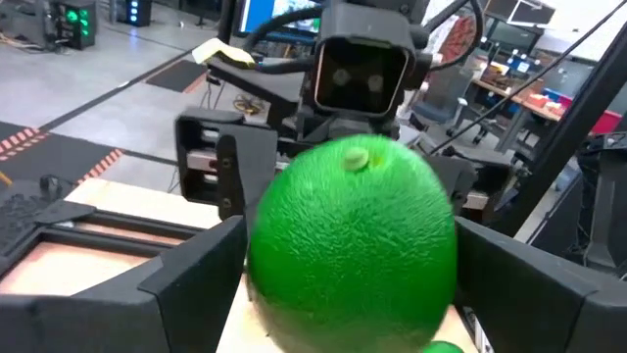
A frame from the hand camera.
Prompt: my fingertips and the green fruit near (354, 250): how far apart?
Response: Roughly 29 mm.

